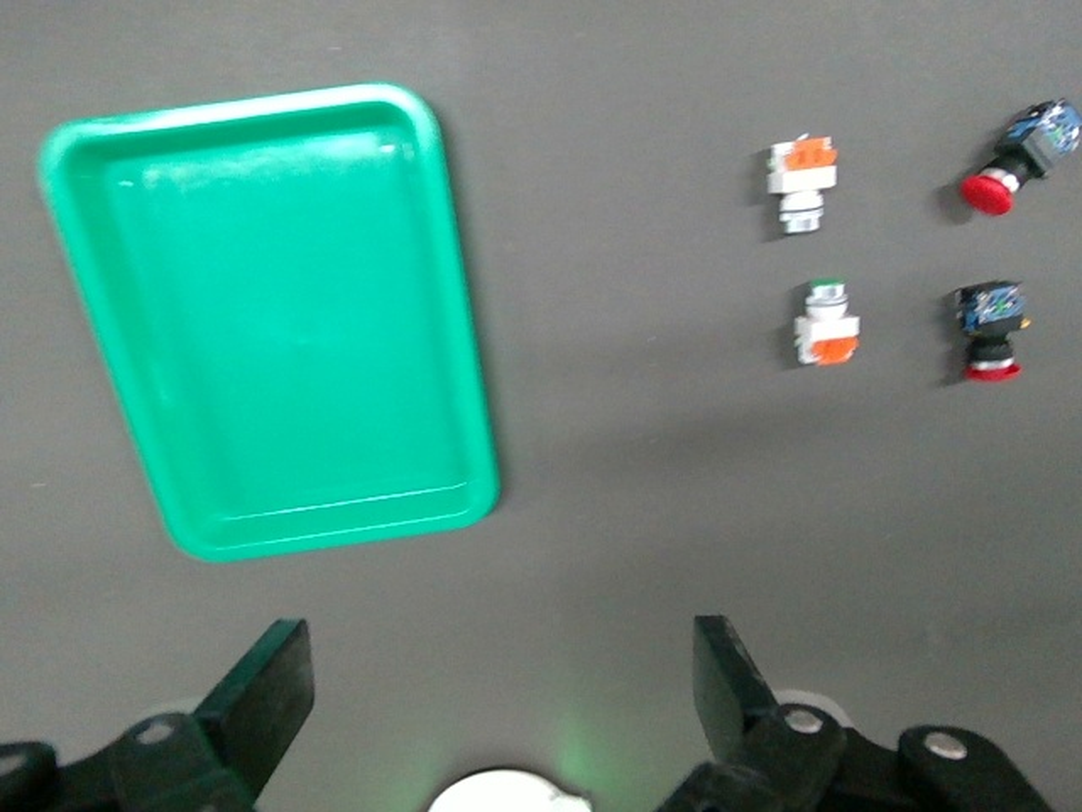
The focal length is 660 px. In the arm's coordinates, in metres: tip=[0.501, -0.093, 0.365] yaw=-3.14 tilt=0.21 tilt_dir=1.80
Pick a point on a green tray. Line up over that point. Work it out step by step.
Green tray: pixel (264, 254)
Going straight down, the gripper lands at: (509, 355)
Gap right in the image ≈ -0.178 m
Gap up in the image ≈ 0.083 m
Image right, in the arm's axes = (cos(yaw), sin(yaw)) = (cos(-3.14), sin(-3.14)) = (-1.000, -0.002)
Image up, in the arm's axes = (-sin(yaw), cos(yaw)) = (0.002, -1.000)
Move = gap right · image right + gap up · image up = -0.178 · (-1.000, -0.002) + 0.083 · (0.002, -1.000) = (0.178, -0.083) m
New position = tip + move = (0.501, -0.093) + (0.178, -0.083) = (0.679, -0.176) m
Length of the move = √(0.178² + (-0.083)²) = 0.196 m
Lined up to begin with (within 0.02 m)? 0.196 ≥ 0.02, so no
